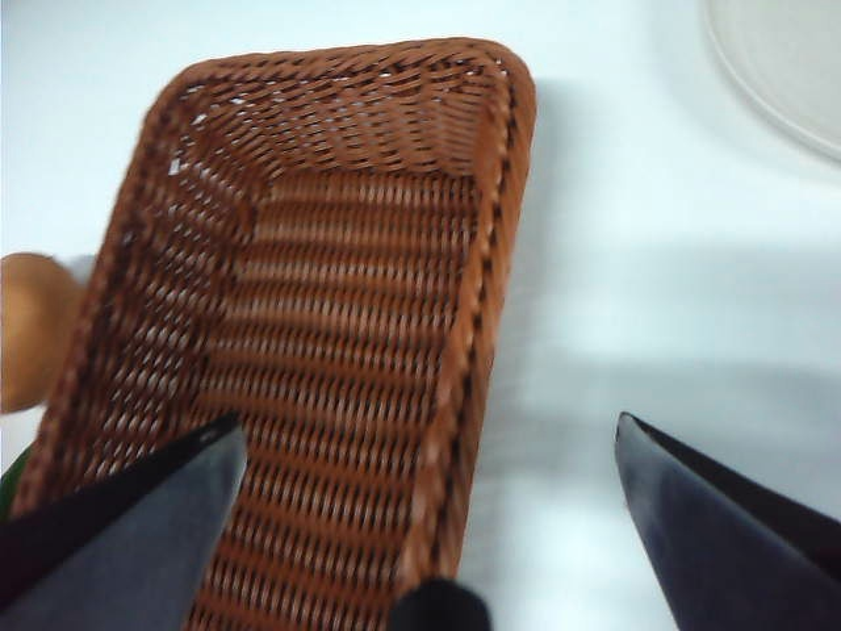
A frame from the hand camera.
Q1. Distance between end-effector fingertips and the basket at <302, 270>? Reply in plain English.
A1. It measures 19.4 cm.

